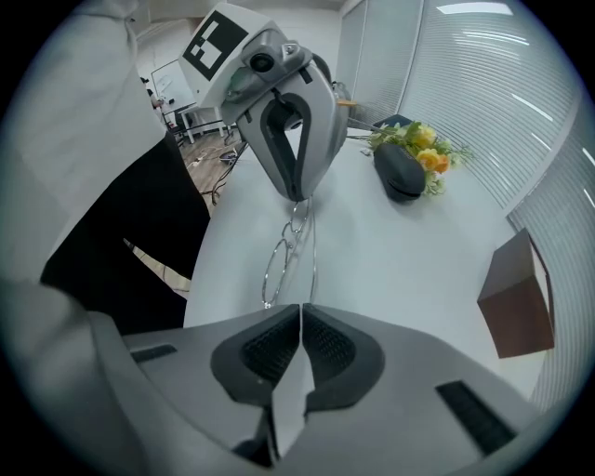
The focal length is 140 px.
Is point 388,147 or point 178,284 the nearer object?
point 388,147

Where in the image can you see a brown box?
[517, 297]

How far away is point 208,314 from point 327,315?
11.2 cm

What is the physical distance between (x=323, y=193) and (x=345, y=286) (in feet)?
0.470

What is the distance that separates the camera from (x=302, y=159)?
0.108 meters

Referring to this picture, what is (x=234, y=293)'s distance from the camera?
126mm

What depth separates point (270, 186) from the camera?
22.0cm

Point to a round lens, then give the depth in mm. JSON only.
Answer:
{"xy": [278, 266], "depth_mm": 145}

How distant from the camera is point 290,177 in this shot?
12.1 centimetres

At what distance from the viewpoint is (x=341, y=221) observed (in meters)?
0.184

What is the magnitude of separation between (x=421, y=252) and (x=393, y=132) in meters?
0.308

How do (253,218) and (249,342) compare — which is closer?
(249,342)

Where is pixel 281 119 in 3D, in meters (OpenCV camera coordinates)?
(-0.019, -0.114, 0.113)

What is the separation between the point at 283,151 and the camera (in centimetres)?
11.9

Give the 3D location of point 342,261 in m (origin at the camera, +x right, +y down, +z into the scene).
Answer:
(0.046, 0.028, 0.152)

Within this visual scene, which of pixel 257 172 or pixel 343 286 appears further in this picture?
pixel 257 172

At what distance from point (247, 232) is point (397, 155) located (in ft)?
0.915

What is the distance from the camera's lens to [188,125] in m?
2.345

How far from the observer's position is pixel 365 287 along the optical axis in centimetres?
13.5
